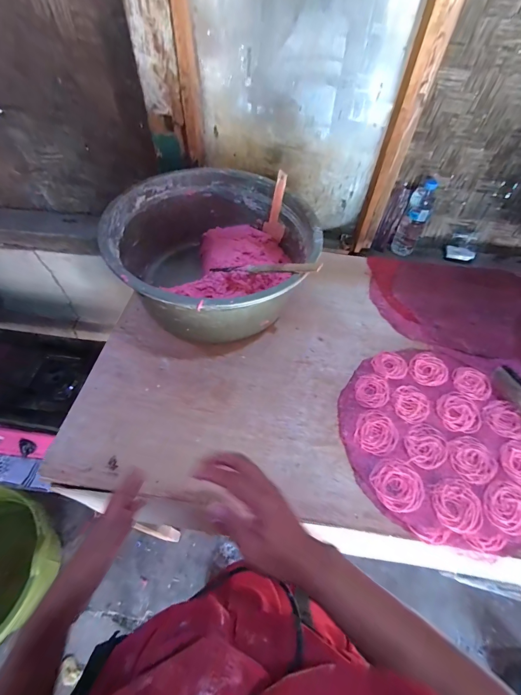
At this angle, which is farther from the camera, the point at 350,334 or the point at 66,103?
the point at 66,103

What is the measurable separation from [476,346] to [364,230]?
0.44 m

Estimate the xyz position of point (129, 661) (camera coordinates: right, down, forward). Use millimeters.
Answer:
(-134, 323, 332)

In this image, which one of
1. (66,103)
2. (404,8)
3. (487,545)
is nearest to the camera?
(487,545)

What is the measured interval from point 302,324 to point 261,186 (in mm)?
342

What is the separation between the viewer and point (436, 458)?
557mm

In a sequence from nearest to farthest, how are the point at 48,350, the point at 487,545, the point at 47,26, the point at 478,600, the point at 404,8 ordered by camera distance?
the point at 487,545 < the point at 404,8 < the point at 47,26 < the point at 48,350 < the point at 478,600

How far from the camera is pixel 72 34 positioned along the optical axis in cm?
71.0

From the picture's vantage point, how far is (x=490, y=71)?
694 mm

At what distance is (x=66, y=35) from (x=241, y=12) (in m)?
0.40

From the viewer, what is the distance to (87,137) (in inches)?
34.86

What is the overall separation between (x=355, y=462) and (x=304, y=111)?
78.5 centimetres

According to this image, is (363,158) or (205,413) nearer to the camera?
(205,413)

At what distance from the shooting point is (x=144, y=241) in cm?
75.3

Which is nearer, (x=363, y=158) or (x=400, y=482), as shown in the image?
(x=400, y=482)

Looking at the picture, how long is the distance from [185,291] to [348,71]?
578 mm

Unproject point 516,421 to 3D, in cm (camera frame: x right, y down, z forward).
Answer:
(47.6, 13.7, 60.1)

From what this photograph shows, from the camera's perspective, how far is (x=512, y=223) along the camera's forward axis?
3.136 feet

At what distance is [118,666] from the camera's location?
33.3cm

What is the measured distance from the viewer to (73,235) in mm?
1115

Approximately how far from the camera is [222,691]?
0.24 metres

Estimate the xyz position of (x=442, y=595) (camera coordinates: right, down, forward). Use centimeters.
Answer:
(68.0, 92.3, 120.6)

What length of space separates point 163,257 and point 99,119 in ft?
1.41
